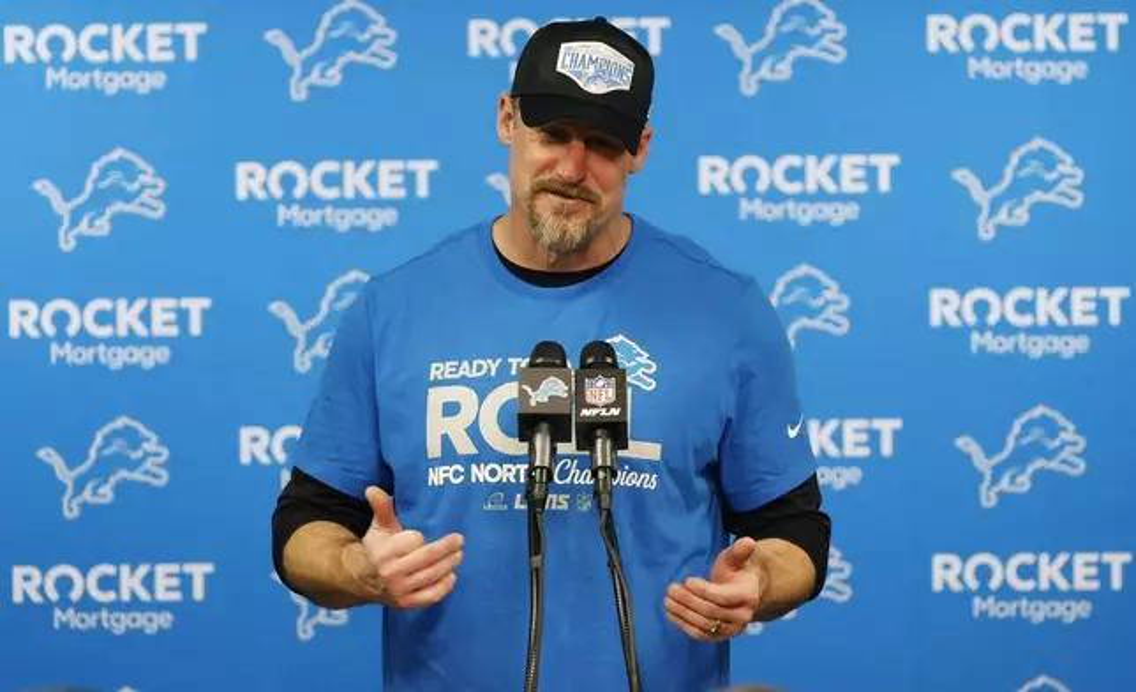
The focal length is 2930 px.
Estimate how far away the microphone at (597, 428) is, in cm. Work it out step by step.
Edge pixels: (599, 340), (598, 497)
True size across the view ≈ 17.3 cm
Apparent size = √((599 - 598)² + (497 - 340)²) = 157 px
Distance from the camera = focal length × true size / apparent size = 2930 × 17.3 / 157 = 322.9 cm
